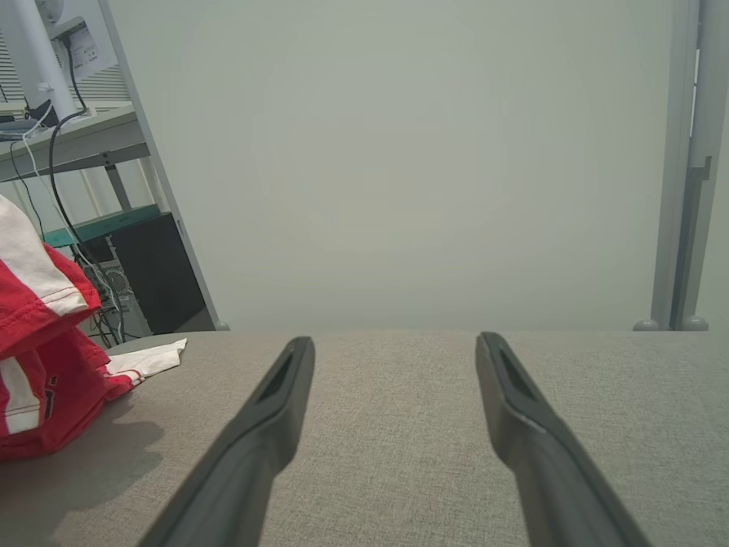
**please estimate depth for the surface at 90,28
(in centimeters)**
approximately 101.9 centimetres

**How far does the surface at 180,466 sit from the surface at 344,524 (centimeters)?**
approximately 16.0 centimetres

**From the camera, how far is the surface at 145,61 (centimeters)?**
approximately 84.4 centimetres

